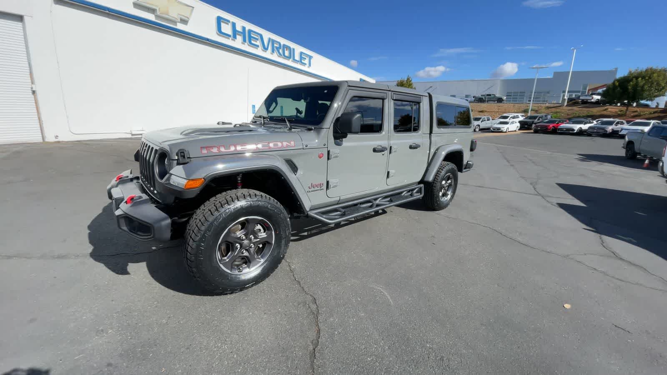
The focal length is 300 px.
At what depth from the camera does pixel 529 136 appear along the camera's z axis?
25.6 m

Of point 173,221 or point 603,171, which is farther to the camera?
point 603,171

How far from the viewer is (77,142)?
10.3m

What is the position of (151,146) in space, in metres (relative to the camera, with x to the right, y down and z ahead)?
(-1.80, -0.41, 2.97)

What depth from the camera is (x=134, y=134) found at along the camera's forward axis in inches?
487

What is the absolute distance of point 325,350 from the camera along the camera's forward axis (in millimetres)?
2160

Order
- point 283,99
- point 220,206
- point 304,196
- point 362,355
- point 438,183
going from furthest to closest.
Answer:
point 438,183 → point 283,99 → point 304,196 → point 220,206 → point 362,355

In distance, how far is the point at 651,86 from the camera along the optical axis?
123 ft

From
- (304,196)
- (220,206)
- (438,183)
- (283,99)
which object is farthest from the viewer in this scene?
(438,183)

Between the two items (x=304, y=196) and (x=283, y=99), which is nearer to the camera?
(x=304, y=196)

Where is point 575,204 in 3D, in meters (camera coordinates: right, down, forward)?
(5.01, 0.35, 6.20)

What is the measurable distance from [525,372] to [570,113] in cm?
5388

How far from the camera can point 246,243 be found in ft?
9.07

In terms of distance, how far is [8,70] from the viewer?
9.28 m

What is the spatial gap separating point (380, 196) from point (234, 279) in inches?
88.2

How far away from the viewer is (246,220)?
271 cm

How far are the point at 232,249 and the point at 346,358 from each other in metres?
1.33

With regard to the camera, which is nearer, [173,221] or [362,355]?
[362,355]

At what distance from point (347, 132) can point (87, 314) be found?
106 inches

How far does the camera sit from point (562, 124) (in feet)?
89.2

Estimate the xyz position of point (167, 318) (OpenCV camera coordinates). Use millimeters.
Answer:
(-1313, 1042, 2379)

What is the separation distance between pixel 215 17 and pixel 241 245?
15.6m

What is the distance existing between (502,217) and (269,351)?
4.62 meters
